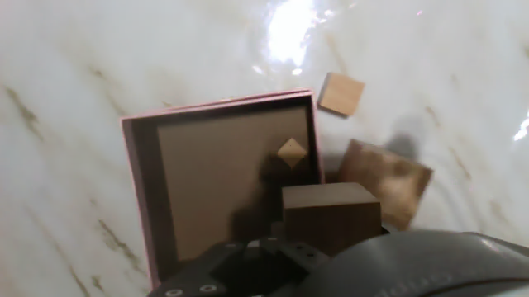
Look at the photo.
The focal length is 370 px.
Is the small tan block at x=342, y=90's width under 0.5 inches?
nope

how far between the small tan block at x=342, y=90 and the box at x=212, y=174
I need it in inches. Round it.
roughly 6 inches

